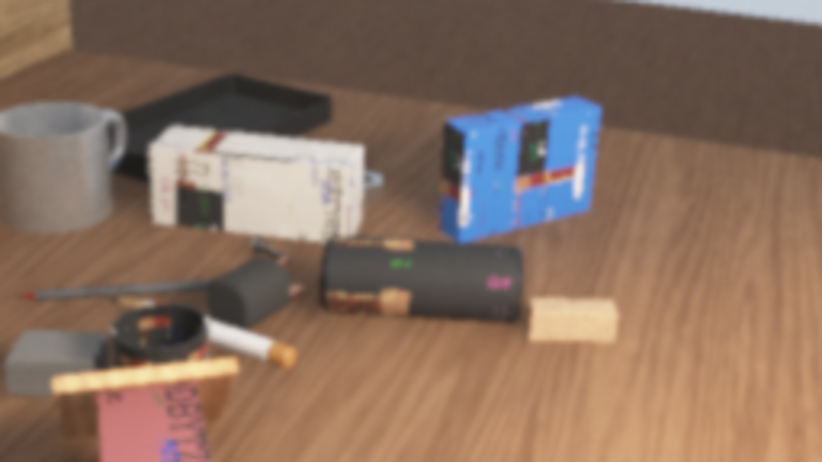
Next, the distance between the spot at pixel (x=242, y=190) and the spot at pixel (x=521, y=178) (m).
0.218 metres.
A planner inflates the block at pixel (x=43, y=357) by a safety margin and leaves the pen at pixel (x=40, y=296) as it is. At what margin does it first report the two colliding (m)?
0.080 metres.
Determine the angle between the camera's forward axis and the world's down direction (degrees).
65 degrees.
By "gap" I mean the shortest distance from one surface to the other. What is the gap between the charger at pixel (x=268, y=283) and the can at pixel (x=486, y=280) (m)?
0.015 metres.
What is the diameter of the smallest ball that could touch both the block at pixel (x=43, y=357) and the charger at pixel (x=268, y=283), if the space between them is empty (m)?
0.074 metres.
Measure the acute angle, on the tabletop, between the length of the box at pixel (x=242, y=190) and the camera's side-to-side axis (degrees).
10 degrees.
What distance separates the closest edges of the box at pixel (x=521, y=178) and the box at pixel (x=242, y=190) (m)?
0.062 metres.
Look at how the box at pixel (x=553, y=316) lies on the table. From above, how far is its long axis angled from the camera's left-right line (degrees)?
1 degree.
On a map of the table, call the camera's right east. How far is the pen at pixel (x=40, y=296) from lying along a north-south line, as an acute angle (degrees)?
77 degrees.
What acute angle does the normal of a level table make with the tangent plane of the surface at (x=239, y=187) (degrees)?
0 degrees.
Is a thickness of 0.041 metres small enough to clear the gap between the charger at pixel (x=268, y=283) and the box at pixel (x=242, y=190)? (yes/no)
Yes.
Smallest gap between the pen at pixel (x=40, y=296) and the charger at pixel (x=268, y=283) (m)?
0.018 metres.
